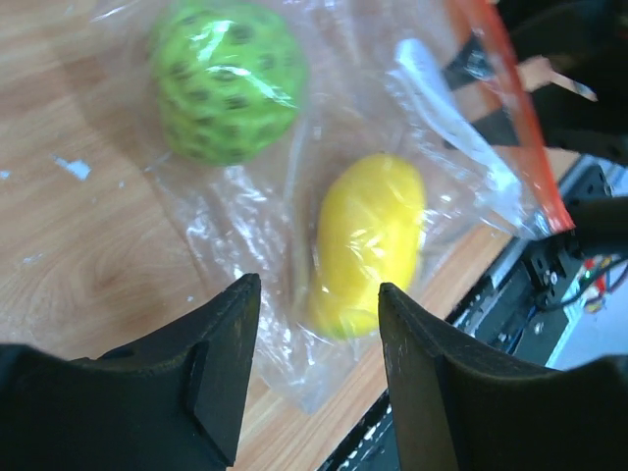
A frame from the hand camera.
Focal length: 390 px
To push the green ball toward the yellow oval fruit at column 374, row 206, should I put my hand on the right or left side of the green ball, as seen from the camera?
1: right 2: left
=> 2
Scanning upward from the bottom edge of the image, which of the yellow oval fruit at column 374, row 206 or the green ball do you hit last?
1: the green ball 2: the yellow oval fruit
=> 1
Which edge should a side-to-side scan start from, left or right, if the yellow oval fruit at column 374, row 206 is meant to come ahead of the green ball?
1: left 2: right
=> 2
